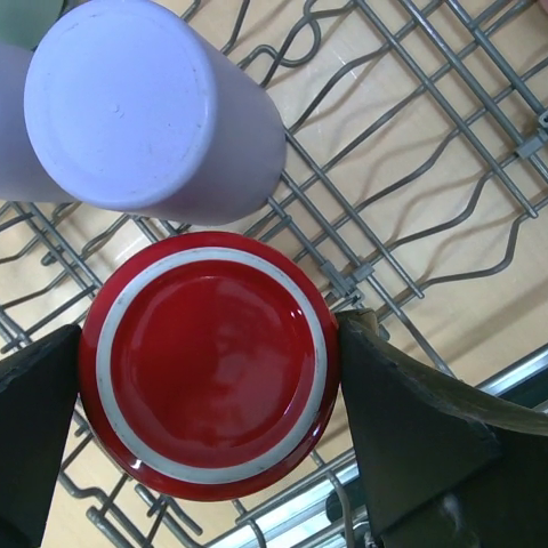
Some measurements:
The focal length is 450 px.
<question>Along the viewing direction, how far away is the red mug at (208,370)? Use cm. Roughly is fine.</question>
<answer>14 cm, roughly.</answer>
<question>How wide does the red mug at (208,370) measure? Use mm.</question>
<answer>Around 77 mm across.</answer>
